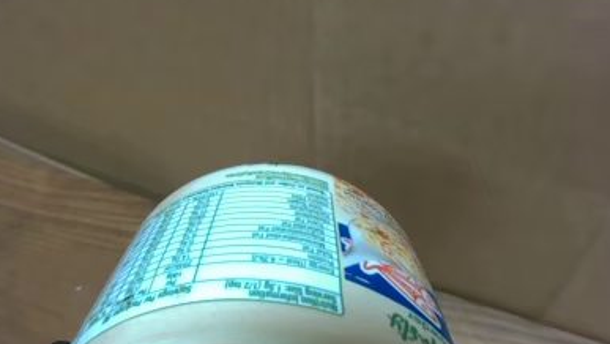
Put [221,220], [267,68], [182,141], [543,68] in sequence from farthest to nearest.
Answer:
[182,141], [267,68], [543,68], [221,220]

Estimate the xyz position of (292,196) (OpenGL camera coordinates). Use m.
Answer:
(-0.002, -0.004, -0.093)

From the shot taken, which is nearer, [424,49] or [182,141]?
[424,49]

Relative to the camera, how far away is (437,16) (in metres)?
0.199

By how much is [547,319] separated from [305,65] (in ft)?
0.705

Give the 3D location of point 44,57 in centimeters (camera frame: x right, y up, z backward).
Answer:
(-17.6, 7.8, -33.4)

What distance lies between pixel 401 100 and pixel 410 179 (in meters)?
0.054

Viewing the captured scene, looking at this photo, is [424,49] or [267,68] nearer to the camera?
[424,49]

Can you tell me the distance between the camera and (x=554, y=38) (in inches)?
7.40

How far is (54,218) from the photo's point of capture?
397 millimetres

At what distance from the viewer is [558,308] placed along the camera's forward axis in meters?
0.306

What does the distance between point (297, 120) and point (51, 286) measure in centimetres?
22.8

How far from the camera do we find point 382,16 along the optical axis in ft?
0.685

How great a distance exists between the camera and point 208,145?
0.331 metres

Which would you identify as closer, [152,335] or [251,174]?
[152,335]

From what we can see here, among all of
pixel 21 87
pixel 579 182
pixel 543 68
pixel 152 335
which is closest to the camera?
pixel 152 335

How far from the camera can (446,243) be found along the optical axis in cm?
30.4

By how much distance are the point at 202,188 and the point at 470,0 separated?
0.136 m

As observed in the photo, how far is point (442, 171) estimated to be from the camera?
26.1 cm

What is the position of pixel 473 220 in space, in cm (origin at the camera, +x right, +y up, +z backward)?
(8.9, -2.6, -27.9)

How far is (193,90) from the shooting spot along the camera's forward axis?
0.295 meters

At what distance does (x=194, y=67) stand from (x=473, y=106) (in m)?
0.146

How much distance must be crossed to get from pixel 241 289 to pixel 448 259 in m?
0.266
